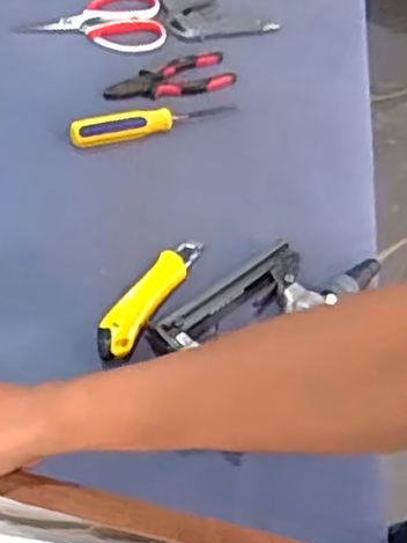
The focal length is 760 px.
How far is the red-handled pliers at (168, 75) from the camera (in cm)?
89.1
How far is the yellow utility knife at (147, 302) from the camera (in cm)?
74.1
